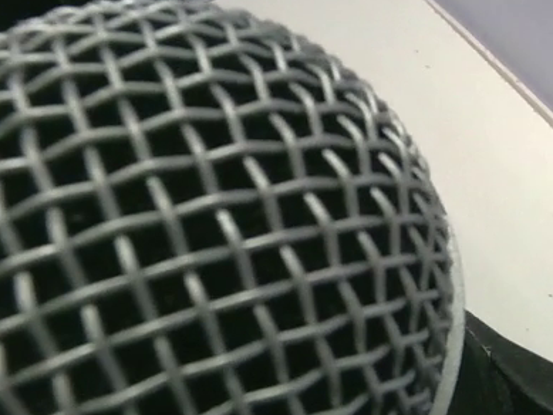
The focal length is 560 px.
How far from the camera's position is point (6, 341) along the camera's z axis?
0.059 metres

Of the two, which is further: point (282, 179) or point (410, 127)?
point (410, 127)

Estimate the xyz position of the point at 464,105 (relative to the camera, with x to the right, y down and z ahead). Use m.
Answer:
(0.210, -0.114, 0.614)

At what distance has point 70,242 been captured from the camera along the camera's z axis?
6.3cm

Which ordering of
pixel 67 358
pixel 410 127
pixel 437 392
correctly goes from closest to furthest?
pixel 67 358
pixel 437 392
pixel 410 127

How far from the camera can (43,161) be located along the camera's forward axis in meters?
0.066

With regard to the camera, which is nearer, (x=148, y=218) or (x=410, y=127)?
(x=148, y=218)

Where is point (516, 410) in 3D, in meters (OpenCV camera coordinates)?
(0.033, 0.028, 0.073)

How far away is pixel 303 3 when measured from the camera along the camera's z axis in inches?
27.85

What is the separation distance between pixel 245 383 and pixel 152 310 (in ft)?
0.048

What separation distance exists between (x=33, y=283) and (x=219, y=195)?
0.89 inches

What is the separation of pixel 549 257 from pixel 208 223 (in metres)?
0.524

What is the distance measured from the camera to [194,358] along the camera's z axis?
0.217 feet

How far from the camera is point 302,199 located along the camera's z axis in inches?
2.88

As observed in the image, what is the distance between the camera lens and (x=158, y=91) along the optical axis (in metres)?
0.071

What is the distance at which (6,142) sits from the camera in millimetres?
64

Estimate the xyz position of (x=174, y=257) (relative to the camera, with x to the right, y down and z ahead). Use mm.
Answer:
(-12, 6, 66)

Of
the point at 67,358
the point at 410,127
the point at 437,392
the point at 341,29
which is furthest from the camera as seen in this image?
the point at 341,29

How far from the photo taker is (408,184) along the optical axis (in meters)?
0.083
